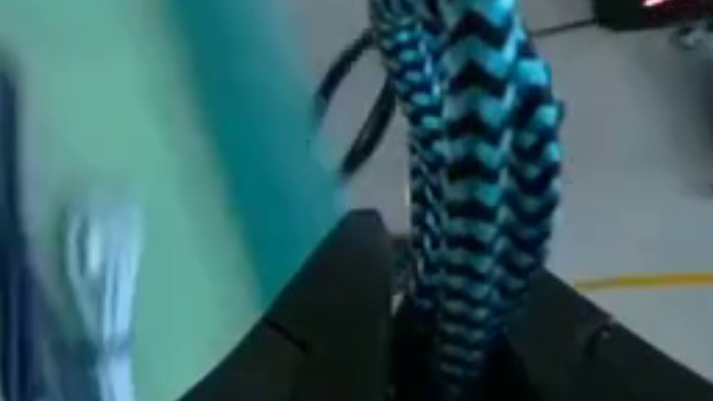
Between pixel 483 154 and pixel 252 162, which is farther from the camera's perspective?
pixel 252 162

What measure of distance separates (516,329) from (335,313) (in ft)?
0.048

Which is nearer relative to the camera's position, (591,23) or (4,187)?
(4,187)

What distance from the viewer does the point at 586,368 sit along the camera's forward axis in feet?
0.226

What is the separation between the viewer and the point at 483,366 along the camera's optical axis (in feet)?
0.251

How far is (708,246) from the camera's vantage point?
7.595 feet

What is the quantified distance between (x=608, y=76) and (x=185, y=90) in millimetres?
1819

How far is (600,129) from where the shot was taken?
200.4cm

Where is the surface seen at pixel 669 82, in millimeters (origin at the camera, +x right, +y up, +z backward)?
(774, 297, -2256)

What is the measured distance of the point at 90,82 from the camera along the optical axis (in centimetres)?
33.8

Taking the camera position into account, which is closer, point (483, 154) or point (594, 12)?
point (483, 154)

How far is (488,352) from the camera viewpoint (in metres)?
0.076

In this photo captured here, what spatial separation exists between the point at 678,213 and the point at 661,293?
0.720ft

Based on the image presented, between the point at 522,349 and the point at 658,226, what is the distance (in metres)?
2.194

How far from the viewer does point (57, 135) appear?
0.328m

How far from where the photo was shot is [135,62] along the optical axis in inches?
13.87

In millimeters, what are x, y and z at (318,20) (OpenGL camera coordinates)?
(-65, 306, -1512)
